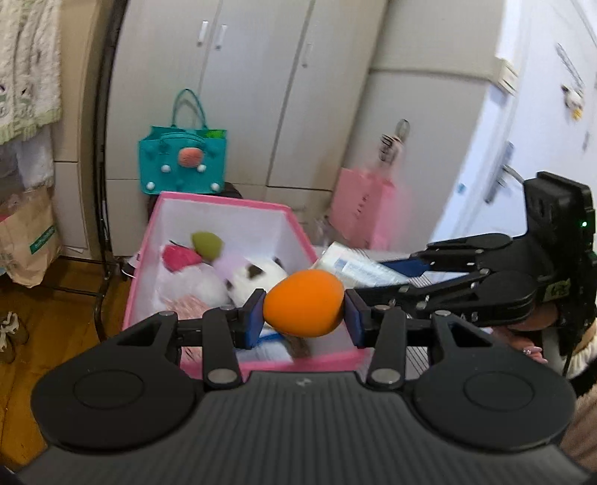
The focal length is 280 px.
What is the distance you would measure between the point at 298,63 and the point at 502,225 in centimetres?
102.8

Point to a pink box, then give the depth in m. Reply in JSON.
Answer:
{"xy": [224, 203], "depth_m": 0.415}

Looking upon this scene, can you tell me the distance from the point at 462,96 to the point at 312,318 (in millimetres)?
869

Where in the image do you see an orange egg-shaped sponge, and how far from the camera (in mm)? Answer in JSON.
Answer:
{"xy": [304, 307], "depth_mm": 133}

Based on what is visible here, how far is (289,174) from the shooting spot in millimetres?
1244

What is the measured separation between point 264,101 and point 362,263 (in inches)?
38.49

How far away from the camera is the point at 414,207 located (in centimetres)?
88.8

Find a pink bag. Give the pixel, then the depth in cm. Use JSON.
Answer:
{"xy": [363, 209], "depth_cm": 102.2}

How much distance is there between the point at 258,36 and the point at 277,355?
105.4cm

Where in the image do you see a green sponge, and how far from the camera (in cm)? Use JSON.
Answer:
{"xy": [205, 244], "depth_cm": 41.0}

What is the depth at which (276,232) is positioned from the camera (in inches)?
18.27

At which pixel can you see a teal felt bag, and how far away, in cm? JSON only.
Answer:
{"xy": [183, 160], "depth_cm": 80.6}

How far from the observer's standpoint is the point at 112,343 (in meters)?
0.065

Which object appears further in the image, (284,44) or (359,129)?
(359,129)

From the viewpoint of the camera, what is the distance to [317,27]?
917 millimetres

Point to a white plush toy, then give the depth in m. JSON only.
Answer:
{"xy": [257, 277], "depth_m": 0.320}

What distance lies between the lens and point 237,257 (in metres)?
0.423

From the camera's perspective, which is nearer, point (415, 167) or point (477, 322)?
point (477, 322)

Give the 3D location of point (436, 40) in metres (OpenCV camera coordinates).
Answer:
(0.489, -0.692, 0.751)

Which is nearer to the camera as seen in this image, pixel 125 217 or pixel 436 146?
pixel 436 146

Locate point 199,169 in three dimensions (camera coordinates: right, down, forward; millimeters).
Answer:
(-341, -204, 866)

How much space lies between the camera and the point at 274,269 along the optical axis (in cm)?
33.4

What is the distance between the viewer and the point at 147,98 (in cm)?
82.6
